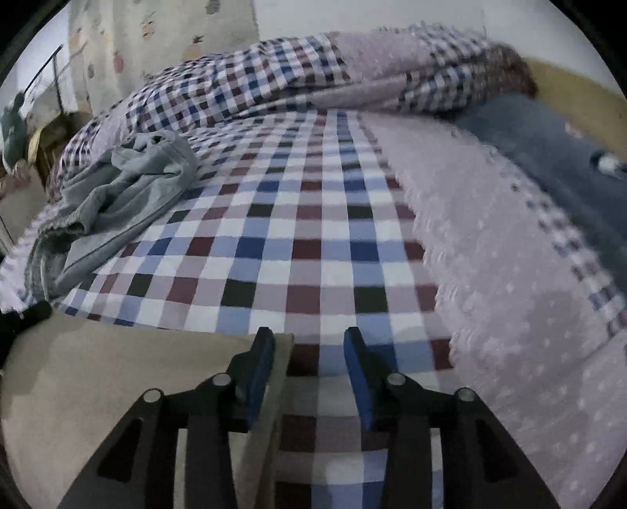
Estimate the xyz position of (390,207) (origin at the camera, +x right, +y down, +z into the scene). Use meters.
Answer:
(0.083, -0.066, 0.232)

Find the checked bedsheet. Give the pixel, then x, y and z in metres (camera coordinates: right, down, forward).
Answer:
(314, 235), at (0.004, -0.033, 0.213)

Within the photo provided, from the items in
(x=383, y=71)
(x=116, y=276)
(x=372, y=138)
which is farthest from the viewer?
(x=383, y=71)

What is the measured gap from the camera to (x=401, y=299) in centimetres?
17.0

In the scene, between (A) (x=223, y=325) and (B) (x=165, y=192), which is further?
(B) (x=165, y=192)

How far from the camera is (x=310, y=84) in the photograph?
1.452 ft

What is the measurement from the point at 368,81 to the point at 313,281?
554mm

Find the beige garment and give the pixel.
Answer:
[118,376]

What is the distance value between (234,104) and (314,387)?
63.2 centimetres

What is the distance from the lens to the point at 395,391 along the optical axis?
71mm

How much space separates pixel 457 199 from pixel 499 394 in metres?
0.225

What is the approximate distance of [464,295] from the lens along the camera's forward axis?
165mm

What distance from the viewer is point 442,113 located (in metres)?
0.530

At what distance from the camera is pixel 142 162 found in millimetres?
251

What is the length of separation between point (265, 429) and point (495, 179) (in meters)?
0.450

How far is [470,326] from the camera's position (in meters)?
0.146

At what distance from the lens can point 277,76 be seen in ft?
1.405

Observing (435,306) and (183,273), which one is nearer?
(435,306)

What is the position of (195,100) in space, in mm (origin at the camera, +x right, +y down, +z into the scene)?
(-300, -454, 464)
